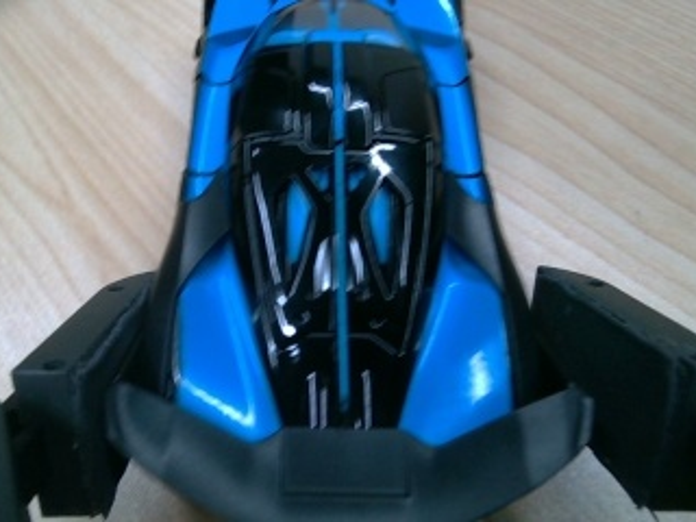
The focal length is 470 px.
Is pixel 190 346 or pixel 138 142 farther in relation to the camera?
pixel 138 142

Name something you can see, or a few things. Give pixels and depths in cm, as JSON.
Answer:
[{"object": "blue toy car", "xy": [336, 218], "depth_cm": 7.4}]

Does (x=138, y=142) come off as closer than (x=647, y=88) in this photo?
Yes

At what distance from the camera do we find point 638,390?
0.066m

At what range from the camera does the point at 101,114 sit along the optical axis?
0.427 feet

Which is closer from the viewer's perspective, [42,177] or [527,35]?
[42,177]

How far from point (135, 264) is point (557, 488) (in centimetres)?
10.3

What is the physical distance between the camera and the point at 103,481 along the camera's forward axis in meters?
0.063

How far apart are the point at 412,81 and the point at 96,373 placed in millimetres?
69

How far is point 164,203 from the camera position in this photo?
11.8 centimetres

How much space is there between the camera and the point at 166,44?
5.69 inches

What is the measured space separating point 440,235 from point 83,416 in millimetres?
57

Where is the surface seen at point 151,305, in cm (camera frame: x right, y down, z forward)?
(-3.2, 0.7, 7.4)

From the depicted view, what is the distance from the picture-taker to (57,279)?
4.20 inches

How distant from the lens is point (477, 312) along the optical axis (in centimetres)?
7.3

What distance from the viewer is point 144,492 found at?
0.084 m

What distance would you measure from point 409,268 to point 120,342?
0.146 feet

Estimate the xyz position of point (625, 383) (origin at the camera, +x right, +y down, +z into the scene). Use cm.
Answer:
(3.8, 1.7, 6.9)
